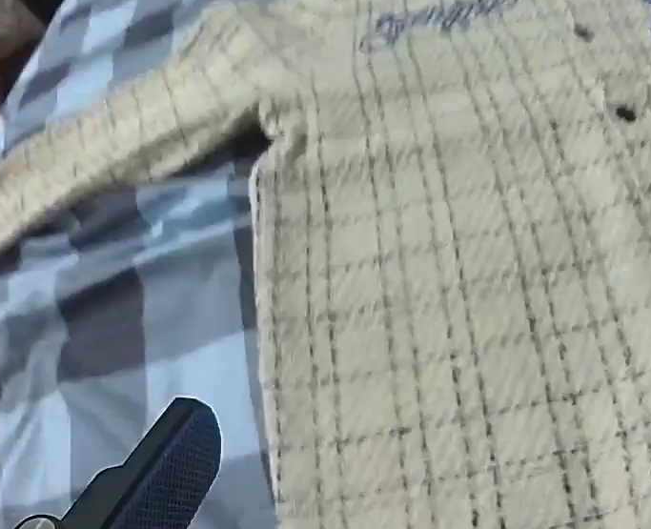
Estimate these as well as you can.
1. Which one is deeper in the image, pixel [183, 328] or pixel [490, 343]?
pixel [183, 328]
2. distance from camera to pixel [529, 182] (inches)? Digits only.
12.2
3. quick q: pixel [336, 28] farther from cam than pixel [470, 461]?
yes
4. Estimate the camera's range to pixel [444, 49]. Measure in inches. Digits only.
15.5
